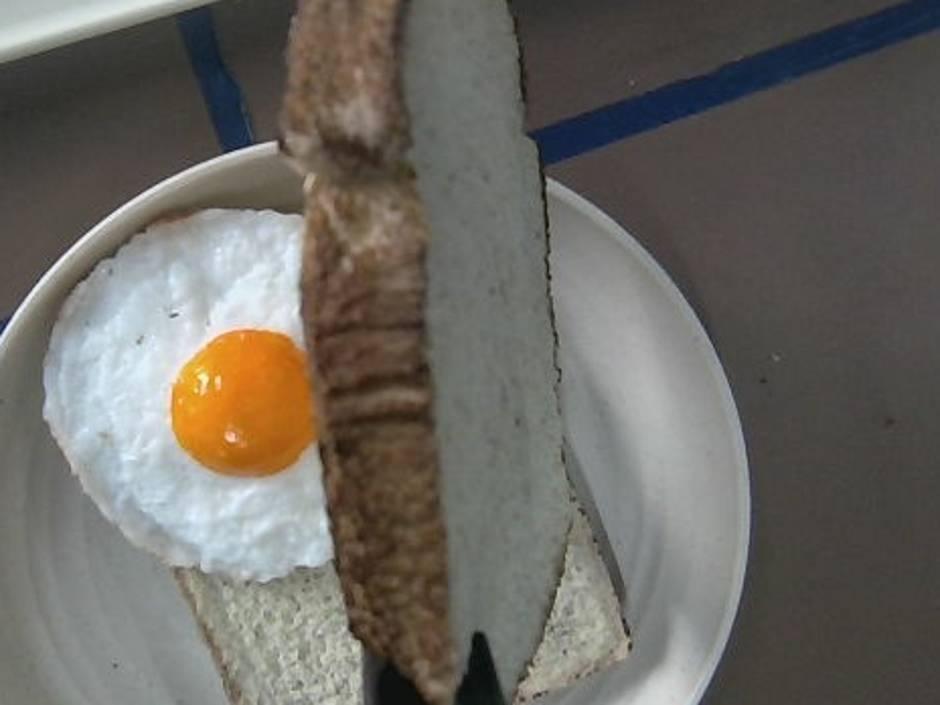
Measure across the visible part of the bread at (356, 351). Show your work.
True size ~ 9.1 cm
Endpoints: (295, 18), (418, 688)
Size in pixels = sqrt((418 - 295)**2 + (688 - 18)**2) = 681 px
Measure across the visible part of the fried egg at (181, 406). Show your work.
True size ~ 8.2 cm
Endpoints: (164, 224), (196, 566)
Size in pixels = sqrt((196 - 164)**2 + (566 - 224)**2) = 343 px
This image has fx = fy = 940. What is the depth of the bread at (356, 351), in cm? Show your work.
Distance from the camera = focal length * true size / size in pixels = 940 * 9.1 / 681 = 12.6 cm
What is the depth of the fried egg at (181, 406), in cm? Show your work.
Distance from the camera = focal length * true size / size in pixels = 940 * 8.2 / 343 = 22.5 cm
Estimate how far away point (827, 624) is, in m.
0.28
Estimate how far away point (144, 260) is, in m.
0.22
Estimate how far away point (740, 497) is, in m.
0.24
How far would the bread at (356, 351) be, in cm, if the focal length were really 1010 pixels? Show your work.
Distance from the camera = focal length * true size / size in pixels = 1010 * 9.1 / 681 = 13.5 cm
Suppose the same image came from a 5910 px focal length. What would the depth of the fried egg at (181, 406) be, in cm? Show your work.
Distance from the camera = focal length * true size / size in pixels = 5910 * 8.2 / 343 = 141.3 cm
